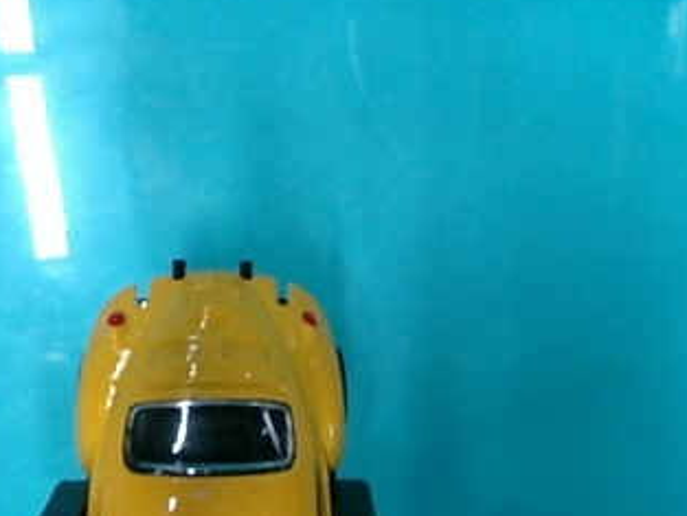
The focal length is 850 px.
Please determine how far apart the surface at (55, 141) and the surface at (562, 350) are.
Around 140 millimeters.

Where in the image do you see the car, and how far from the camera (in millimetres)? Not visible? Then just say "not visible".
(207, 512), 130 millimeters

Compute the depth of the surface at (69, 369) in camera coordinates.
Around 212 millimeters.

